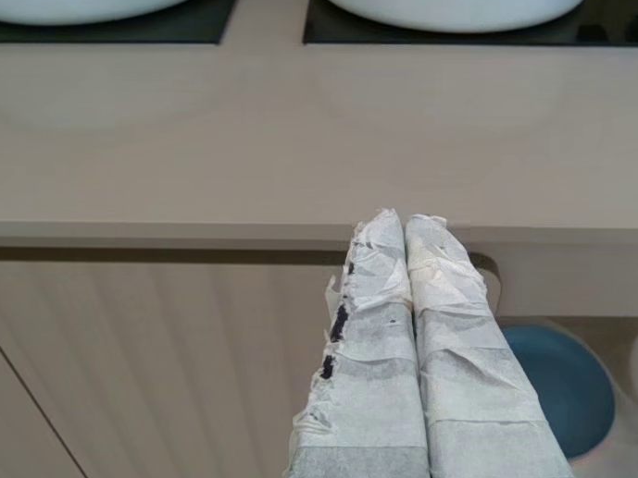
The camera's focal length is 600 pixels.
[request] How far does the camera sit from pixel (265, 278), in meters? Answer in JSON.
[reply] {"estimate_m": 0.430}
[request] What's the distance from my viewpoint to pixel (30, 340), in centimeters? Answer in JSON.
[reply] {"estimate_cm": 49.4}
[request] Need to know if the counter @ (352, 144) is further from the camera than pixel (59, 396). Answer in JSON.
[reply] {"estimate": false}
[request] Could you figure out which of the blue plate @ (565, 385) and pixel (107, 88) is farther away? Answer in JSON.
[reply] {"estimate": "blue plate @ (565, 385)"}
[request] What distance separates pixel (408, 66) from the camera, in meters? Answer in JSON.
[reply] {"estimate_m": 0.561}
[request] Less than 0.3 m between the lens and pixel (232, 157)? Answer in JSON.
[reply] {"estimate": false}
